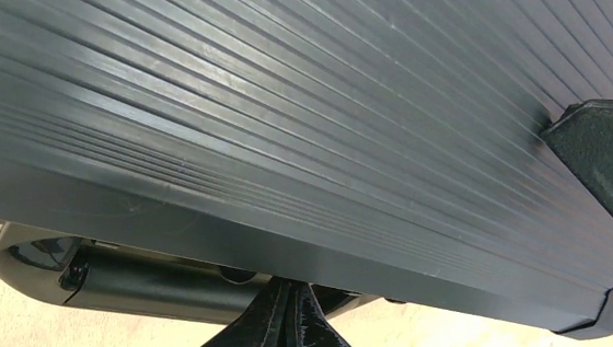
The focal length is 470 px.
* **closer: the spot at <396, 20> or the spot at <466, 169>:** spot at <396, 20>
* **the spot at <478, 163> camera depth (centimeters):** 11.1
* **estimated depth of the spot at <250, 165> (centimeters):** 7.9
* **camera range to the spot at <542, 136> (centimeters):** 12.0
